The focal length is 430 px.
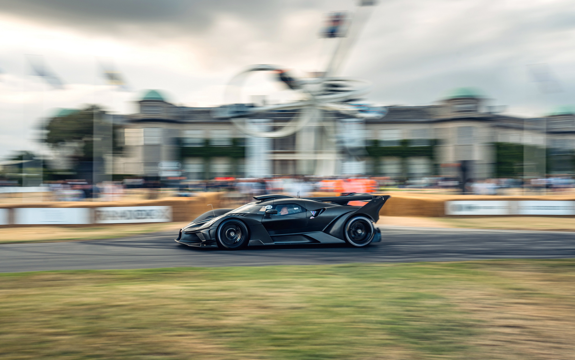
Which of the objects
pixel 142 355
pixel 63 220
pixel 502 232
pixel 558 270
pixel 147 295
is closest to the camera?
pixel 142 355

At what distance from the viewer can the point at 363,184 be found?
22.1 meters

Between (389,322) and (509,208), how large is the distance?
46.8 ft

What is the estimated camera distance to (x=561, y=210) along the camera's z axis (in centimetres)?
1612

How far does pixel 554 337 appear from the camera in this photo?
151 inches

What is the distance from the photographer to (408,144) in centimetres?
6219

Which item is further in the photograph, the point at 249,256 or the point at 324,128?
the point at 324,128

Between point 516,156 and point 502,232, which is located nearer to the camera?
point 502,232

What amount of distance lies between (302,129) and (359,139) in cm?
718

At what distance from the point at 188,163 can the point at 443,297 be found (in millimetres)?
60144

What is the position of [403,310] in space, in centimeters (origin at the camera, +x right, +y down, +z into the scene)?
(126, 141, 466)

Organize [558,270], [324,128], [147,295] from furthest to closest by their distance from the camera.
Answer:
1. [324,128]
2. [558,270]
3. [147,295]

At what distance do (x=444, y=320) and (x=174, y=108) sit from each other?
202 feet

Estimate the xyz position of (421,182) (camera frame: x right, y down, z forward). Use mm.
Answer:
(13847, 271, 44562)

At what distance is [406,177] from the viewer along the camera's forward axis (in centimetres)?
5953

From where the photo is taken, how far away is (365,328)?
409 cm

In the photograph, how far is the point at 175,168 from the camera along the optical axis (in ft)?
160

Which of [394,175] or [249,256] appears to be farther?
[394,175]

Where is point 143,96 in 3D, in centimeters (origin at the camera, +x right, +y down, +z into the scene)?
(-2054, -1184, 6131)

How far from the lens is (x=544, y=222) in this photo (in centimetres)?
1456

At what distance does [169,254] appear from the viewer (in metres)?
8.41

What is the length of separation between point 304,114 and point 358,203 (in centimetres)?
3491

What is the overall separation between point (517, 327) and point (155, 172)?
2307 inches
